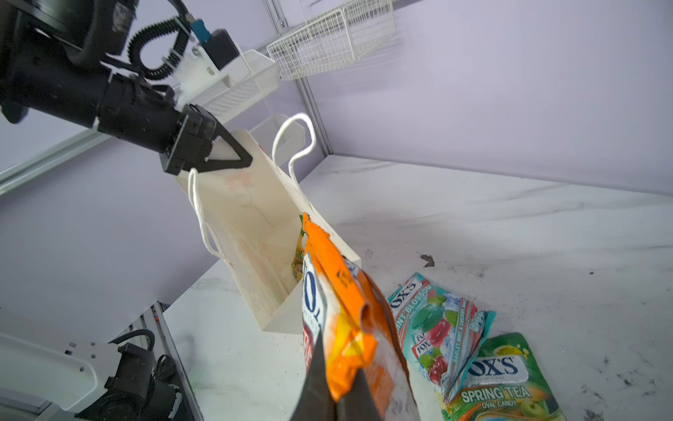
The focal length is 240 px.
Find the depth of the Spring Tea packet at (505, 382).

approximately 282 millimetres

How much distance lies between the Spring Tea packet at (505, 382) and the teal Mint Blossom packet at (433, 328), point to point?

approximately 90 millimetres

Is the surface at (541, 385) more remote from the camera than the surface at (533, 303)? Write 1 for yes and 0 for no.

0

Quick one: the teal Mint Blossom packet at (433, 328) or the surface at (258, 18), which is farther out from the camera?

the surface at (258, 18)

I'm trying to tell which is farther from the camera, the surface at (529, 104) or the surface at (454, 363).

the surface at (529, 104)

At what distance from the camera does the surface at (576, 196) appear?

approximately 444 millimetres

